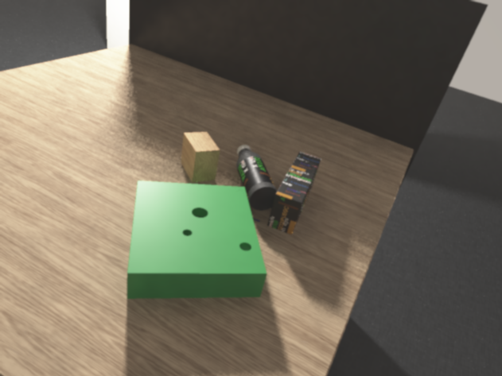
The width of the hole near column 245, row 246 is 1.8cm.
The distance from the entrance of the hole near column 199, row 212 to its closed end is 1.7cm.
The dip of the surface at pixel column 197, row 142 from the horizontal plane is 0 deg.
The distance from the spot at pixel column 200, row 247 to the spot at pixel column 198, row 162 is 23.4cm.
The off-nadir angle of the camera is 56 deg.
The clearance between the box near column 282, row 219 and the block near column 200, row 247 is 4.2cm.
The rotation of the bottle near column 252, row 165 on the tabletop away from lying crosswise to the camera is 76 deg.
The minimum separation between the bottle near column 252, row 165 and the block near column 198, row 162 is 4.4cm.
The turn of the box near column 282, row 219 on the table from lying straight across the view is 71 deg.
